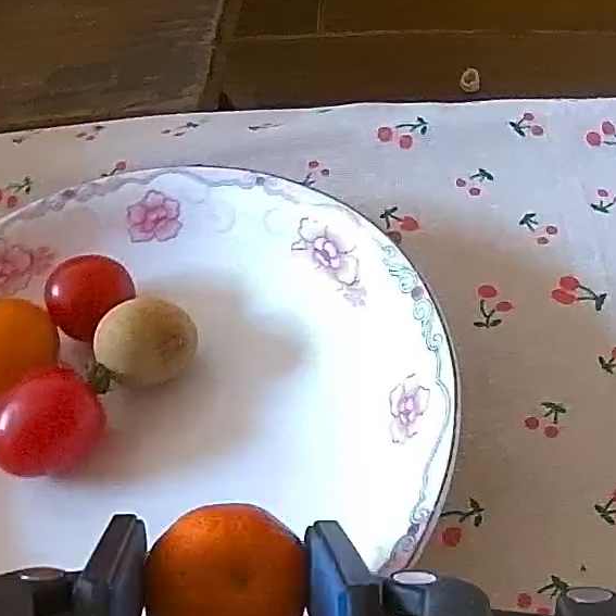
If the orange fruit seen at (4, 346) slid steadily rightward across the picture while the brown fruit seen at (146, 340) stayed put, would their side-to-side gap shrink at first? yes
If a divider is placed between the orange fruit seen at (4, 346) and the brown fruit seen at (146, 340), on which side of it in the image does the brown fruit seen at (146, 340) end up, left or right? right
